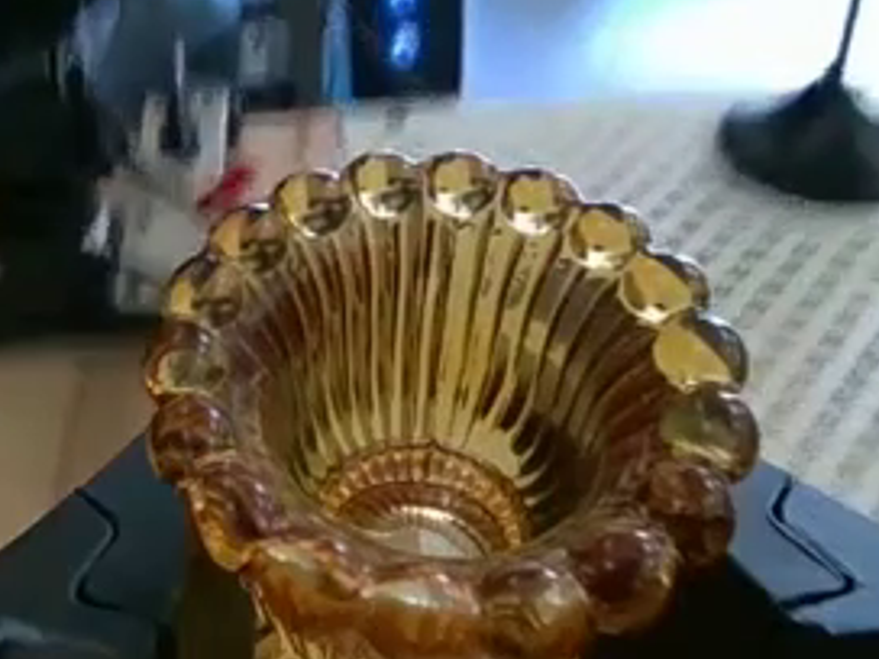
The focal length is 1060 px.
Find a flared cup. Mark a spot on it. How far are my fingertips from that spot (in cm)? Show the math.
Where the fingertips would meet: at (422, 412), depth ≈ 10.9 cm
Flared cup: at (431, 505), depth ≈ 7.9 cm
Ahead = object depth − fingertip depth = 7.9 − 10.9 = -3.0 cm
Right of the fingertips ≈ -0.2 cm
Down from the fingertips ≈ 0.2 cm
Straight-line distance = √(ahead² + right² + down²) = √((-3.0)² + (-0.2)² + 0.2²) = 3.0 cm
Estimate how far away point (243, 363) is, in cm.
7.3
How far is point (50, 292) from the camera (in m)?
0.507
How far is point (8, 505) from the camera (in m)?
0.446
